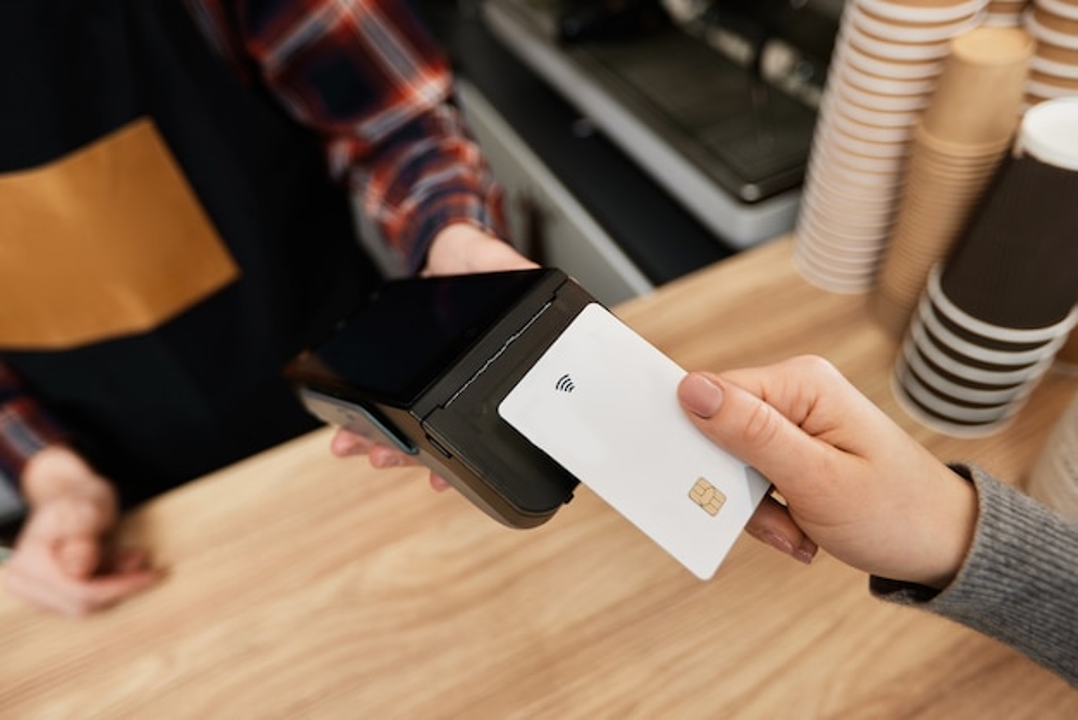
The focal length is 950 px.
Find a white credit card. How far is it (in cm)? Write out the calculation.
Pixel: (636, 438)
Opposite edges: (550, 348), (732, 545)
Span in the image = √((732 − 550)² + (545 − 348)²) = 268 px
True span ≈ 8.0 cm
Distance from the camera = focal length × true span / span in the image = 950 × 8.0 / 268 = 28.4 cm
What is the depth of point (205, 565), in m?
0.359
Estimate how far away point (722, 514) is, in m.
0.279
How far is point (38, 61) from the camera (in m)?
0.379
